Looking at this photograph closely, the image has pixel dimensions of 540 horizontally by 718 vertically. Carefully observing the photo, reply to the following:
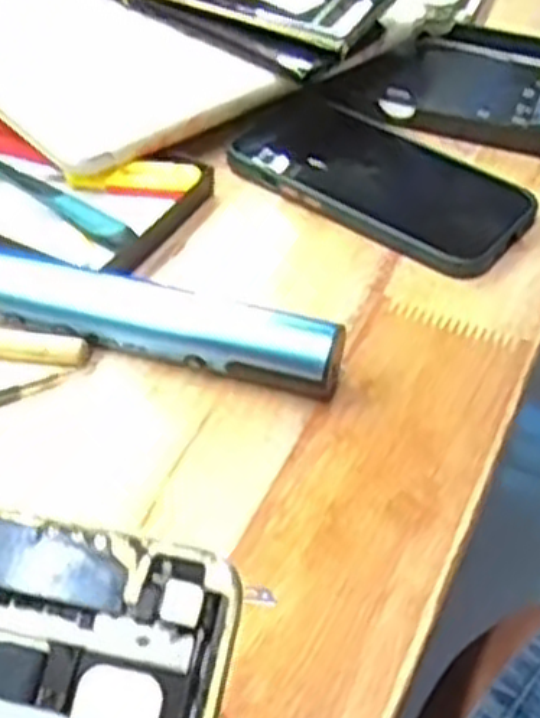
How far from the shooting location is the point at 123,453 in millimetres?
392

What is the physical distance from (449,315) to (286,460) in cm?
11.0

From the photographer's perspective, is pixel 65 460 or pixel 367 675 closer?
pixel 367 675

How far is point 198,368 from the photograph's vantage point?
411 mm

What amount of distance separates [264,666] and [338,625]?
2.9 centimetres

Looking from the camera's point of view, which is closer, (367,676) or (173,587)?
(173,587)

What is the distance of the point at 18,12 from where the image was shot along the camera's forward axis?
59.2 centimetres

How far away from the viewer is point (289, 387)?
1.320ft

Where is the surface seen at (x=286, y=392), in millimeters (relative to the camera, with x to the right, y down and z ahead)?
(7, 14, 405)

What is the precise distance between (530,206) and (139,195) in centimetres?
19.0

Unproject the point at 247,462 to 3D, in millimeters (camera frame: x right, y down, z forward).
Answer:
(-9, 40, 390)

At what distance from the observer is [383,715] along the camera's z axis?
0.31 m

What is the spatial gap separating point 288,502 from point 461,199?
7.84 inches

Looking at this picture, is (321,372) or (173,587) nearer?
(173,587)

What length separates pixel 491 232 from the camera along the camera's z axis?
47.7 cm

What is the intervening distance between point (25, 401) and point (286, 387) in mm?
104

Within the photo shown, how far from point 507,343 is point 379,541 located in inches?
4.82

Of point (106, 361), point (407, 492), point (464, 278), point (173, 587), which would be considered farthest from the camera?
point (464, 278)

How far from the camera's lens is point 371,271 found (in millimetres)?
479

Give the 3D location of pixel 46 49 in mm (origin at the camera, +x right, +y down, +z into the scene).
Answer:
(-129, -178, 603)

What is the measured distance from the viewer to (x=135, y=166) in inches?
19.64

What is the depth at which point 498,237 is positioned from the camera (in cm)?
47.9

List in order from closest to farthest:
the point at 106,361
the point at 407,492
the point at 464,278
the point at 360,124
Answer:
the point at 407,492
the point at 106,361
the point at 464,278
the point at 360,124
